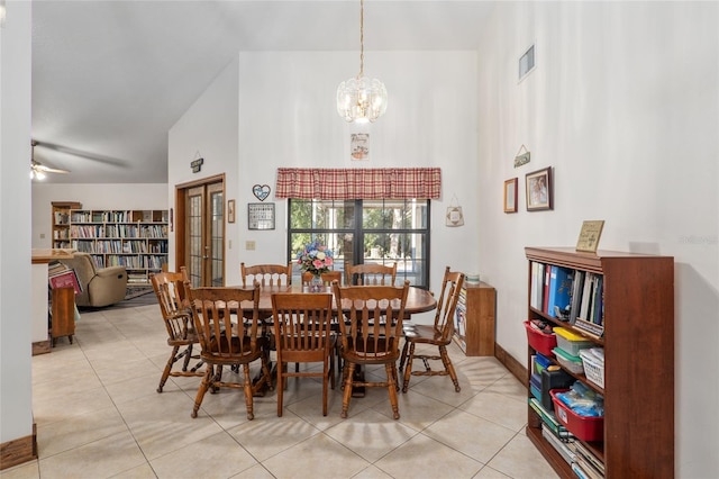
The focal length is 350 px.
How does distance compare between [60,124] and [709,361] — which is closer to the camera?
[709,361]

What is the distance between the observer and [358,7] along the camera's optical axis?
11.5 feet

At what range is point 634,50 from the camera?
5.58 feet

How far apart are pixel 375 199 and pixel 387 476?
303 centimetres

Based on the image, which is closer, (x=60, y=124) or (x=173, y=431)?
(x=173, y=431)

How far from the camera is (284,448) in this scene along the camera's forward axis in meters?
1.95

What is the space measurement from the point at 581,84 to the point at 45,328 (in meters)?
5.04

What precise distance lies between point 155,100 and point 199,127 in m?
0.72

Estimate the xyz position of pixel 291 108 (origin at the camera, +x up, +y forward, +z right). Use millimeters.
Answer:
(1578, 4176, -819)

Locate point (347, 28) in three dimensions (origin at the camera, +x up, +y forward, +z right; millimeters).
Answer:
(2306, 3791, -129)

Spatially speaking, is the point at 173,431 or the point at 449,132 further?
the point at 449,132

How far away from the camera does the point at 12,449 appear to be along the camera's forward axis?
5.79 ft

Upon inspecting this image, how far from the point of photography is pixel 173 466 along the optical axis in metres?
1.79

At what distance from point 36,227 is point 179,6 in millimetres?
7081

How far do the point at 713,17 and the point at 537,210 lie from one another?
1.50 metres

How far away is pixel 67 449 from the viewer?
1927mm

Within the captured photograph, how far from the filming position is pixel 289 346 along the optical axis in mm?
2279

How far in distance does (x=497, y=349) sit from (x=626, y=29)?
8.75 feet

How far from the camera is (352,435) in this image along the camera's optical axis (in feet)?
6.79

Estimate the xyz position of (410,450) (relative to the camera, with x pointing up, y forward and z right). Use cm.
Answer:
(-118, 193, 29)

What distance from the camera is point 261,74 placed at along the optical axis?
4.20 m

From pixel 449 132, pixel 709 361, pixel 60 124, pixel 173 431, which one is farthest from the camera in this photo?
pixel 60 124

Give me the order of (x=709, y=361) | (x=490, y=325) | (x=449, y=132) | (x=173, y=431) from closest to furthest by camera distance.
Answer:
(x=709, y=361) → (x=173, y=431) → (x=490, y=325) → (x=449, y=132)
